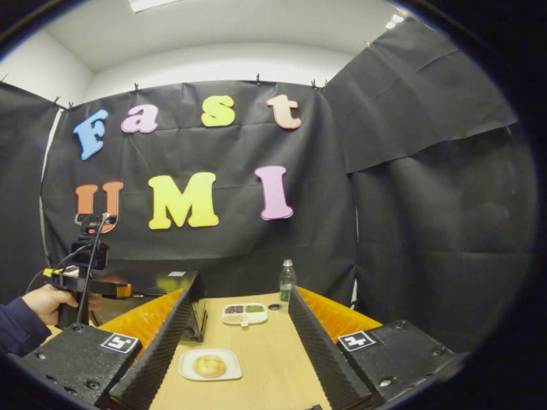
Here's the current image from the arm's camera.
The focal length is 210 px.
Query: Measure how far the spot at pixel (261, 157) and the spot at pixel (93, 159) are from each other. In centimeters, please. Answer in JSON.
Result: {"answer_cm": 98.4}
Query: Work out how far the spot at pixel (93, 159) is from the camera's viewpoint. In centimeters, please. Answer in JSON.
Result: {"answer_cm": 77.5}
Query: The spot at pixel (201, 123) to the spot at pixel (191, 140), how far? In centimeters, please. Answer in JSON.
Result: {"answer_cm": 13.7}
